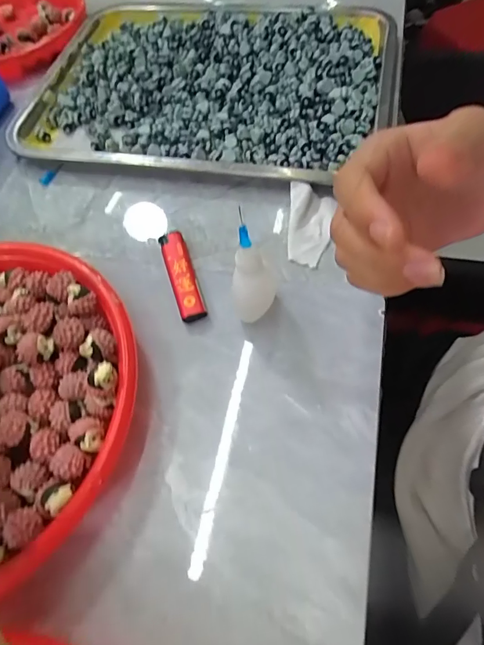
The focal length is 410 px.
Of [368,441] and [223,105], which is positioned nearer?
[368,441]

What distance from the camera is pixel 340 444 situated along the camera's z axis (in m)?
0.249

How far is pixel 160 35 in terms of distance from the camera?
1.407ft

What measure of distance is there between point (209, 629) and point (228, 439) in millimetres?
93

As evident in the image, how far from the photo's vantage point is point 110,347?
0.261m

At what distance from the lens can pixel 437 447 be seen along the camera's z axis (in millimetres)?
342

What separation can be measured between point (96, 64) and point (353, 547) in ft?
1.572

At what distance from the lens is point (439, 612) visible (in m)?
0.291

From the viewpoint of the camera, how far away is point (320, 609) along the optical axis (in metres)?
0.212

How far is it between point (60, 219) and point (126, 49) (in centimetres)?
20.0

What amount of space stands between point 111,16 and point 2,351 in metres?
0.429

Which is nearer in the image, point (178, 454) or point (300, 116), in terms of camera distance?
point (178, 454)

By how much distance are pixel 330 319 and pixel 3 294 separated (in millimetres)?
236

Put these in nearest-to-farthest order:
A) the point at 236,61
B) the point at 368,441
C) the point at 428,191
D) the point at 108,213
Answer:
the point at 428,191
the point at 368,441
the point at 108,213
the point at 236,61

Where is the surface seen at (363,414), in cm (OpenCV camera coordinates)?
(7.5, 5.6, 25.5)

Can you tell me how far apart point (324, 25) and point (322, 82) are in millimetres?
109

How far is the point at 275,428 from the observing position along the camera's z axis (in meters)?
0.255

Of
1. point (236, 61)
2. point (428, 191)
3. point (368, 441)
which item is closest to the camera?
point (428, 191)

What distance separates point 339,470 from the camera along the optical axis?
24.3 cm

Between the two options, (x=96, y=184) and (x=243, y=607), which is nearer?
(x=243, y=607)

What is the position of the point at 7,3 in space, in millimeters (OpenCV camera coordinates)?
(-291, -396, 511)

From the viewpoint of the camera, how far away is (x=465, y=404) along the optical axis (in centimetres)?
35.6

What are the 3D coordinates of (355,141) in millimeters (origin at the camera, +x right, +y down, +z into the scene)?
(96, -153, 343)
